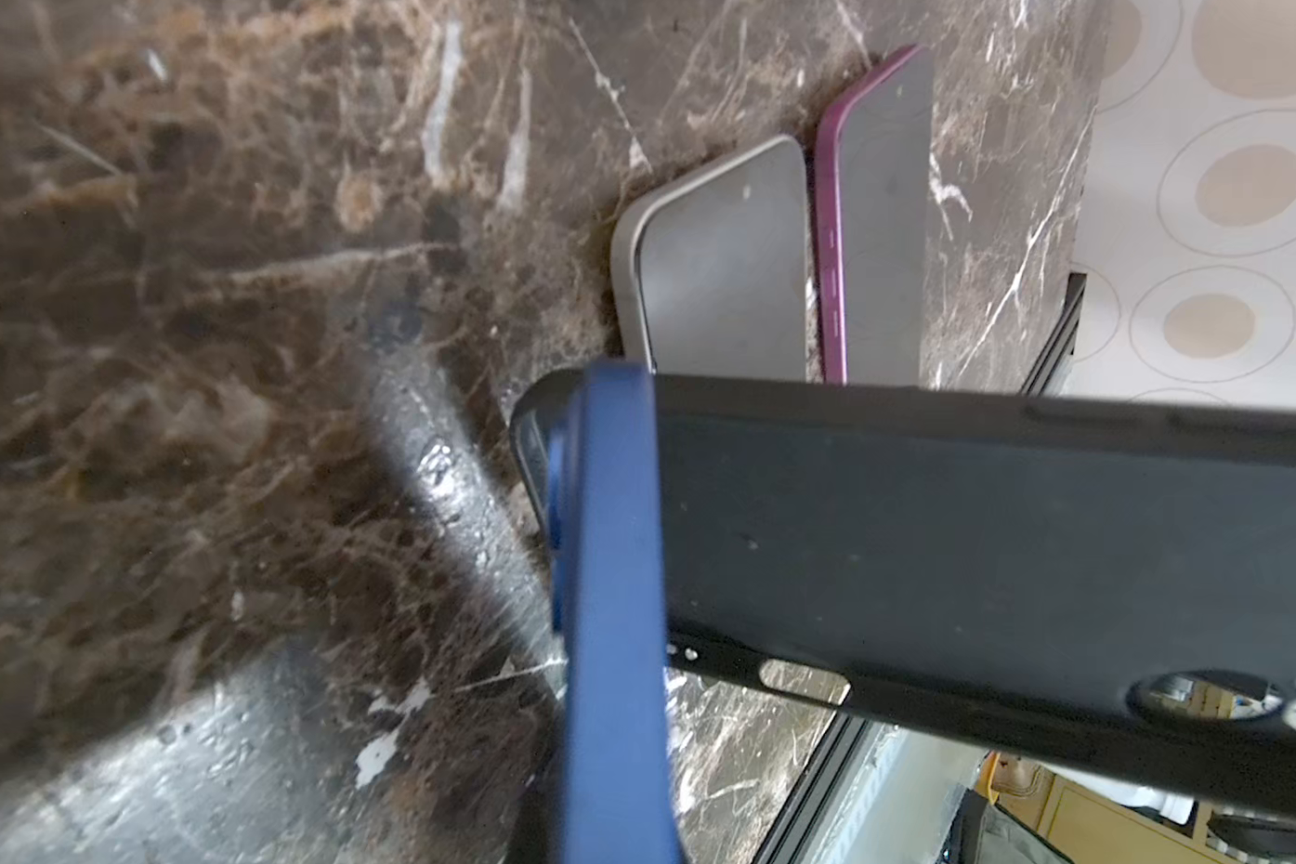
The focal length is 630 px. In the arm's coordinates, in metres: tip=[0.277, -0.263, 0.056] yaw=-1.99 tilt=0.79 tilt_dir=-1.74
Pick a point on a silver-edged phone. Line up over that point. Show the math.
Silver-edged phone: pixel (720, 287)
Spot straight below the gripper: (419, 677)
Gap right in the image ≈ 0.082 m
Gap up in the image ≈ 0.069 m
Image right, in the arm's axes = (cos(yaw), sin(yaw)) = (cos(-1.99), sin(-1.99)) = (-0.407, -0.913)
Image up, in the arm's axes = (-sin(yaw), cos(yaw)) = (0.913, -0.407)
Move = gap right * image right + gap up * image up = 0.082 * (-0.407, -0.913) + 0.069 * (0.913, -0.407) = (0.030, -0.103) m
Goal = tip + move = (0.277, -0.263) + (0.030, -0.103) = (0.307, -0.366) m
Distance to move = sqrt(0.030^2 + (-0.103)^2) = 0.107 m
Lined up already (within 0.02 m)? 0.107 >= 0.02, so no
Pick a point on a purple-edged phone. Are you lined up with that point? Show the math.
Purple-edged phone: pixel (875, 219)
Spot straight below the gripper: (419, 677)
Gap right in the image ≈ 0.171 m
Gap up in the image ≈ 0.087 m
Image right, in the arm's axes = (cos(yaw), sin(yaw)) = (cos(-1.99), sin(-1.99)) = (-0.407, -0.913)
Image up, in the arm's axes = (-sin(yaw), cos(yaw)) = (0.913, -0.407)
Move = gap right * image right + gap up * image up = 0.171 * (-0.407, -0.913) + 0.087 * (0.913, -0.407) = (0.010, -0.192) m
Goal = tip + move = (0.277, -0.263) + (0.010, -0.192) = (0.287, -0.455) m
Distance to move = sqrt(0.010^2 + (-0.192)^2) = 0.192 m
Lined up (within 0.02 m)? 0.192 >= 0.02, so no
